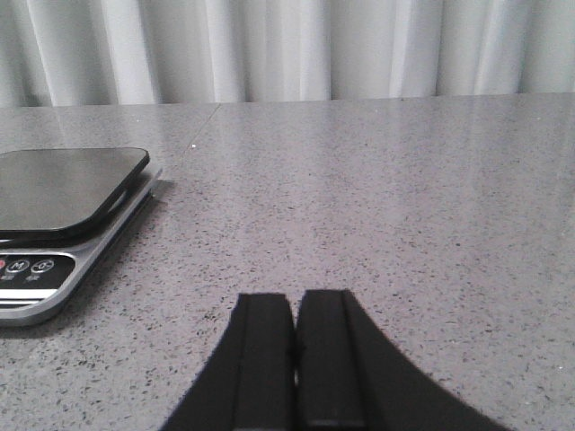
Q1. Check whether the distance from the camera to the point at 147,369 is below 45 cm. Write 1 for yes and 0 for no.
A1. 1

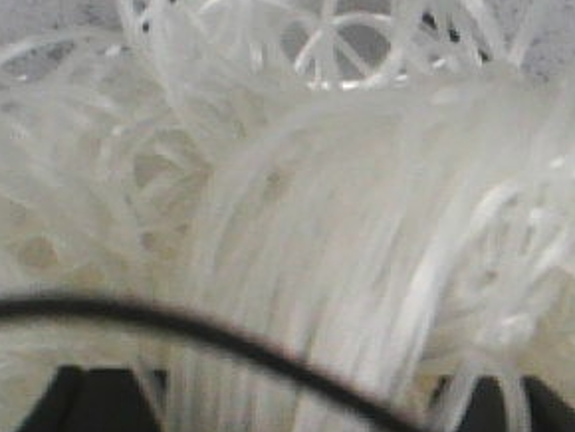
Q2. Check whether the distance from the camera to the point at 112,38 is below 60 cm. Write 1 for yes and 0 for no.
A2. 1

